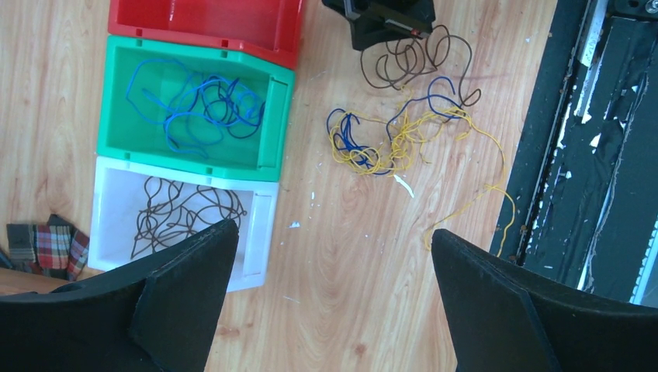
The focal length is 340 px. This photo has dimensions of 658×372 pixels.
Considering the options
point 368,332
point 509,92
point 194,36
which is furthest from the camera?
point 368,332

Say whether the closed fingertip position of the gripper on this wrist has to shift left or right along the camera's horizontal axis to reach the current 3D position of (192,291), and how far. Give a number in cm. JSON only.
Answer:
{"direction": "left", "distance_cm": 4.4}

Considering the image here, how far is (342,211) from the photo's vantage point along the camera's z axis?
0.396 metres

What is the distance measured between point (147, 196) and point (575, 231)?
19.60 inches

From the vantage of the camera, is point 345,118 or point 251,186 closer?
point 251,186

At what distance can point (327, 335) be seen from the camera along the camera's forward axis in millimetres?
412

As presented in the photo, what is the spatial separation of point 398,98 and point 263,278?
0.838ft

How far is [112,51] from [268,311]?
33.3 cm

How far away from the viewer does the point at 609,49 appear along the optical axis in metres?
0.347

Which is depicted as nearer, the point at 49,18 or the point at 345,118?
the point at 345,118

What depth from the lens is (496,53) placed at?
360 mm

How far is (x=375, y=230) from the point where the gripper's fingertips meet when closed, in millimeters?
250

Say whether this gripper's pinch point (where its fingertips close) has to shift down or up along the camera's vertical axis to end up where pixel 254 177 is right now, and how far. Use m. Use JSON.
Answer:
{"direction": "up", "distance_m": 0.031}

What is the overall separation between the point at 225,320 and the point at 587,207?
1.466ft

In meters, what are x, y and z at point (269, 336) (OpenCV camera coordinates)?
(-0.083, 0.186, 0.422)

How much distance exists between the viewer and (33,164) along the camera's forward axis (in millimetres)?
437

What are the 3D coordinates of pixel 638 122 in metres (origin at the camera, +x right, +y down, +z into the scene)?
(0.318, -0.071, 0.347)

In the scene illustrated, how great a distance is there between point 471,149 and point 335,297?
0.234 m

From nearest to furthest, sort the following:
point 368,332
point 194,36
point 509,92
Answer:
point 194,36
point 509,92
point 368,332

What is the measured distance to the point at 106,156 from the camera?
13.34 inches

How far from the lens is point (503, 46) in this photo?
358 mm

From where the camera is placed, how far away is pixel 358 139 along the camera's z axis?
15.19 inches

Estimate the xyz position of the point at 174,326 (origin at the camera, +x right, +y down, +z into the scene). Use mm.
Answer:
(-45, 39, 94)

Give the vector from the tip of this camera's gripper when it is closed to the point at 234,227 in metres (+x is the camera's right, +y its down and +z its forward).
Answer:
(-0.044, -0.002, 0.000)

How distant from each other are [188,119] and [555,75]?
420 millimetres

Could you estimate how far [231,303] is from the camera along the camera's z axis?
42.3cm

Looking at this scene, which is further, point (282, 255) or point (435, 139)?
point (282, 255)
